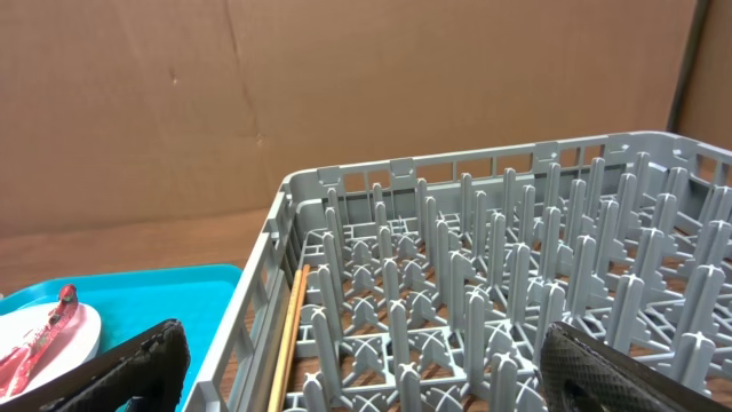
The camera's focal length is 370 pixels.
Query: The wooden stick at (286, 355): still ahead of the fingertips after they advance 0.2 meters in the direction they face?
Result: Nope
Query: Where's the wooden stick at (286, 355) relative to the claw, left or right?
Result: Left
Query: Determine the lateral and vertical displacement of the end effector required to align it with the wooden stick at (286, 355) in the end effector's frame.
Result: Left: 0.063 meters, down: 0.165 meters
